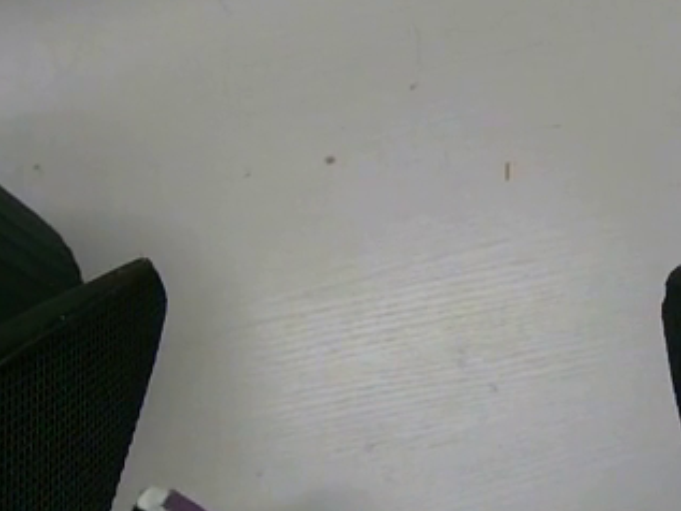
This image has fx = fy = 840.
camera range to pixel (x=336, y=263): 52 cm
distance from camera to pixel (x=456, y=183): 52 cm
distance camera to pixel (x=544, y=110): 52 cm
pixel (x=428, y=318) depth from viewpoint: 50 cm
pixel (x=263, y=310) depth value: 53 cm
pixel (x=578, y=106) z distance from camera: 52 cm
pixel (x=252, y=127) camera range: 57 cm
